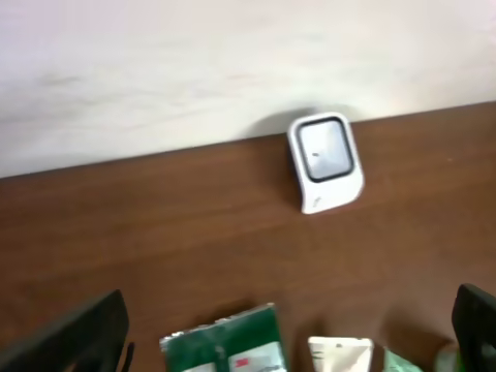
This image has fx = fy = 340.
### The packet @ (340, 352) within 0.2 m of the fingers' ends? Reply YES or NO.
NO

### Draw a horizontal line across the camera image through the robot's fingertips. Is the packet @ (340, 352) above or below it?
below

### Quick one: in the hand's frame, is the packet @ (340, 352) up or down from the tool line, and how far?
down: 0.283 m

